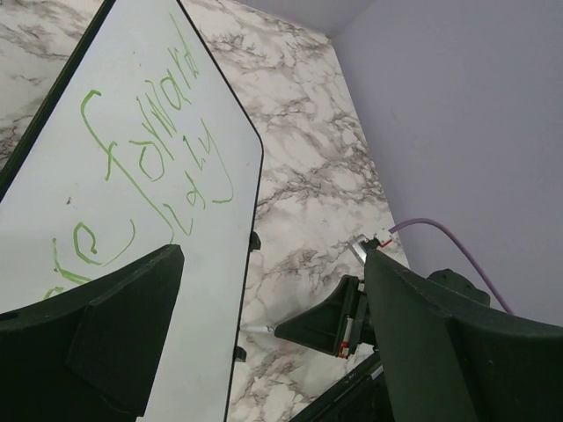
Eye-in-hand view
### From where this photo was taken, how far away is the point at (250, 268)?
It's about 50.0 centimetres away.

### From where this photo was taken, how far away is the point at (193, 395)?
It's about 32.5 centimetres away.

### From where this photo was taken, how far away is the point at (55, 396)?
It's about 7.2 centimetres away.

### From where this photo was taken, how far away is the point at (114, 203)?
It's about 26.0 centimetres away.

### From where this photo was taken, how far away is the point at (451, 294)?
It's about 9.5 centimetres away.

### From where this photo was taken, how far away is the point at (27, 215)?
It's about 19.9 centimetres away.

